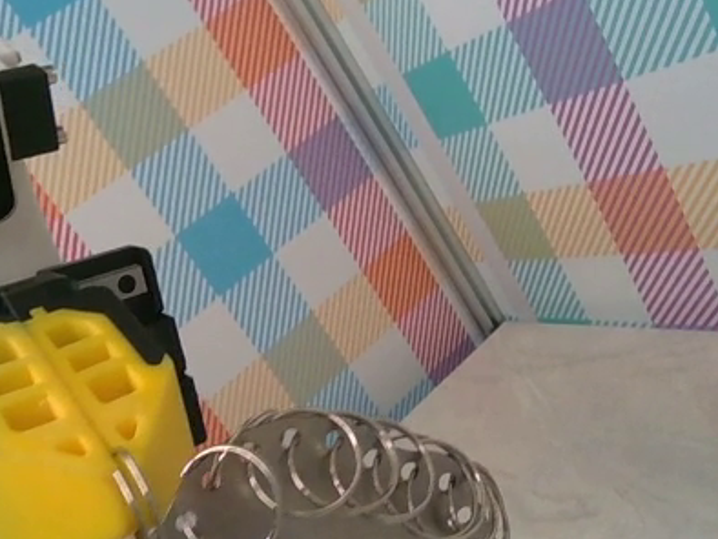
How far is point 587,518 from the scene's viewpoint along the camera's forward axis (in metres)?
0.580

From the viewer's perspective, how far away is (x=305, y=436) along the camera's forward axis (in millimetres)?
144

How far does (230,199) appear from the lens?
842 millimetres

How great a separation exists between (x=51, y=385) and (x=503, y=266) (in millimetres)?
821

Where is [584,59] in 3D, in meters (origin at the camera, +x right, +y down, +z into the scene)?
(0.195, -0.183, 0.669)

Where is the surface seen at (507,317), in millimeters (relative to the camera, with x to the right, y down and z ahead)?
(200, 67, 997)

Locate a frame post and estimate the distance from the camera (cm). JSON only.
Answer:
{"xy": [350, 101], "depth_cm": 90.7}

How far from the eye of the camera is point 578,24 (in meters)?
0.651

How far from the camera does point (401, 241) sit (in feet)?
3.152

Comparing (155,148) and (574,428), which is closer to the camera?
(574,428)

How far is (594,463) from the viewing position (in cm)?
63.3

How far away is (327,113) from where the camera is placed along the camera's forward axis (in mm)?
910

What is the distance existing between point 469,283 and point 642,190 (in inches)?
12.38

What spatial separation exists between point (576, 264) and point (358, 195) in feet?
0.911

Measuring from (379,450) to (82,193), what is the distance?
694mm

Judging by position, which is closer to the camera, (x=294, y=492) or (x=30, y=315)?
(x=294, y=492)

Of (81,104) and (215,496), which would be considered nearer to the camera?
(215,496)

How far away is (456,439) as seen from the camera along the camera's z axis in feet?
2.542

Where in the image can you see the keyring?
(403, 496)
